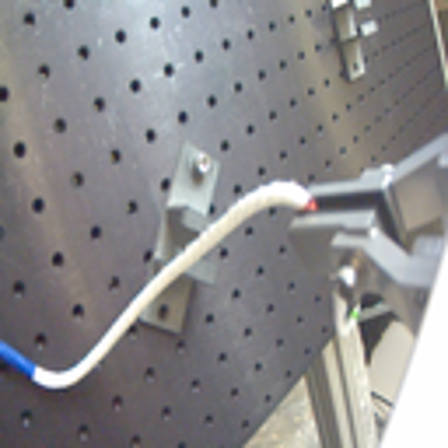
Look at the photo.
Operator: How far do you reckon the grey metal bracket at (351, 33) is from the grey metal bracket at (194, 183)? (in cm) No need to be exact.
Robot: Roughly 21 cm
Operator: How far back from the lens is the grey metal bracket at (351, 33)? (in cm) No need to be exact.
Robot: Roughly 32 cm
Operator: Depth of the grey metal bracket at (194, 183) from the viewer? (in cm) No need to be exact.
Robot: Roughly 23 cm
